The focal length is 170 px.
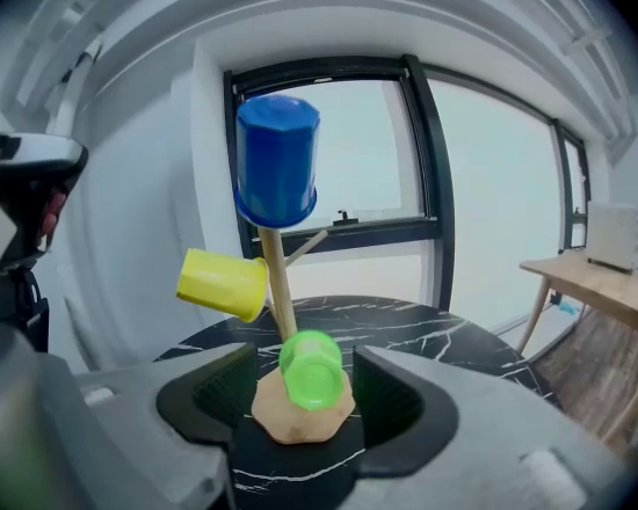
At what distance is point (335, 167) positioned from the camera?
768 millimetres

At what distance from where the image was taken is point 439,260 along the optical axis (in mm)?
765

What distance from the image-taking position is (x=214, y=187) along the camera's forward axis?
1.699 feet

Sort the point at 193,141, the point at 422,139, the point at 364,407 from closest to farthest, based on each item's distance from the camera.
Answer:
1. the point at 364,407
2. the point at 193,141
3. the point at 422,139

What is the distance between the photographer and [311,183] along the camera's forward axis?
0.408 feet

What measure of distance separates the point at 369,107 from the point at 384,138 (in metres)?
0.18

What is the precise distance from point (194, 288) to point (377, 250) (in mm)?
793

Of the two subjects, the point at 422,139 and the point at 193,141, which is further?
the point at 422,139

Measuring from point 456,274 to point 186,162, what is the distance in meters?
1.29

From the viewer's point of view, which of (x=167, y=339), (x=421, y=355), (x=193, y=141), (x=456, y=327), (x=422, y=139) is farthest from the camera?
(x=422, y=139)

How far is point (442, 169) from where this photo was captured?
0.66m

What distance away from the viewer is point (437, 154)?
0.65 meters

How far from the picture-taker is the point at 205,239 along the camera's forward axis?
453 mm

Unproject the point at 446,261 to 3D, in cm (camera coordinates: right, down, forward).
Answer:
(59.9, 2.8, 73.5)

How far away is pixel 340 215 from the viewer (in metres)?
0.80

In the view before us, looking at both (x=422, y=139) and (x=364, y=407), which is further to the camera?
(x=422, y=139)

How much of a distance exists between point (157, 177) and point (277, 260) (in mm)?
587

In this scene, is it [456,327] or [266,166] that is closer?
[266,166]

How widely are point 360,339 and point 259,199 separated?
0.36 meters

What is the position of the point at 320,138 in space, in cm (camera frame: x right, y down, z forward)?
(1.5, -54.6, 73.5)

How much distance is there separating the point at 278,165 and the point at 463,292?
1.20 m

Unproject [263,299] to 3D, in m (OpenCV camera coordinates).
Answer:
(-0.052, 0.043, 0.158)

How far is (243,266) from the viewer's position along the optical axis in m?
0.16
